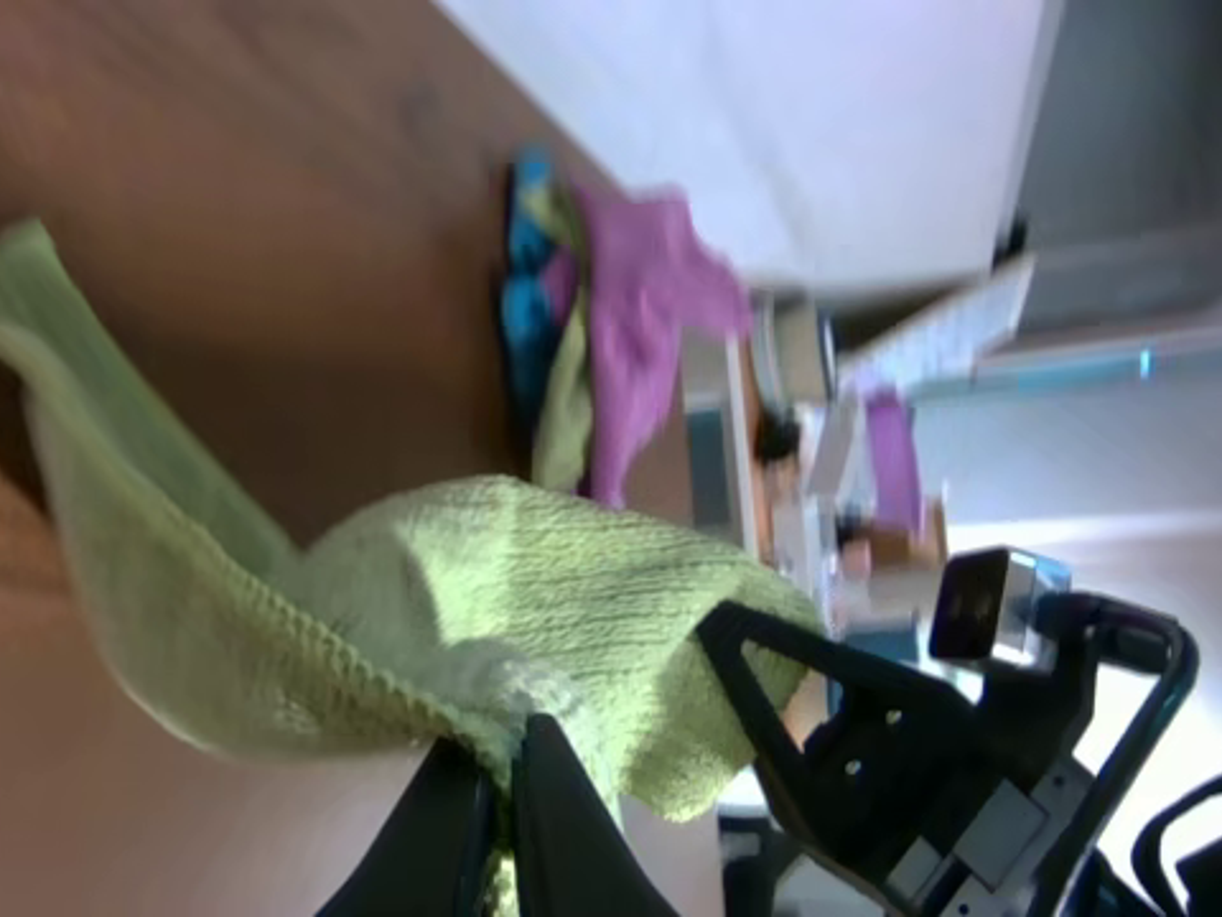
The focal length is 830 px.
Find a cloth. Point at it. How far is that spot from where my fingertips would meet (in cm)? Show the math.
Where the fingertips would meet: pixel (487, 752), depth ≈ 9.5 cm
Cloth: pixel (492, 602), depth ≈ 24.6 cm
Ahead = object depth − fingertip depth = 24.6 − 9.5 = 15.1 cm
Right of the fingertips ≈ 0.0 cm
Down from the fingertips ≈ 0.9 cm
Straight-line distance = √(ahead² + right² + down²) = √(15.1² + 0.0² + 0.9²) = 15.1 cm
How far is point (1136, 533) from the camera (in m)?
2.470
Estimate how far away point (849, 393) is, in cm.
136.6
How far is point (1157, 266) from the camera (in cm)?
169.2
